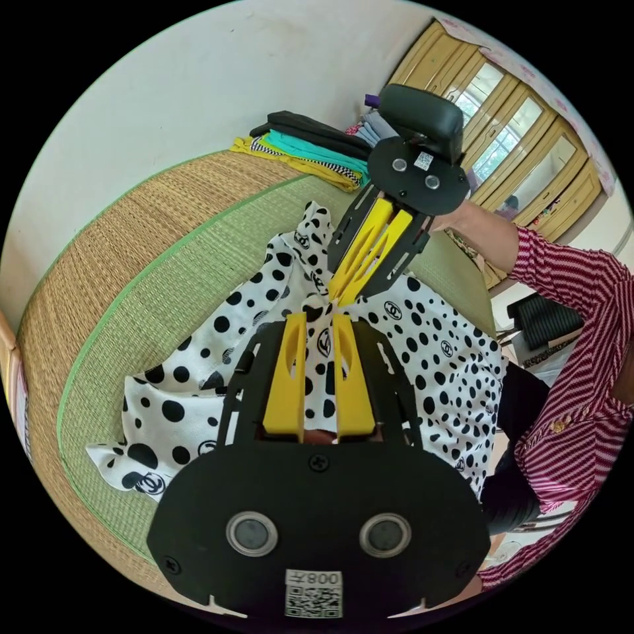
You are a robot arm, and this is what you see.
Relative to the camera, is pixel (x=261, y=207) nearer than pixel (x=246, y=424)?
Answer:
No.
i need the depth for pixel (x=323, y=396)
Answer:
Approx. 0.205 metres.
Pixel (x=308, y=217): less than 0.6 metres from camera?
Answer:
Yes.
camera to pixel (x=253, y=215) distance pls
Answer:
Approx. 0.291 metres.
Could you work out the distance between pixel (x=323, y=396) and pixel (x=246, y=424)?
Answer:
Approx. 0.155 metres.
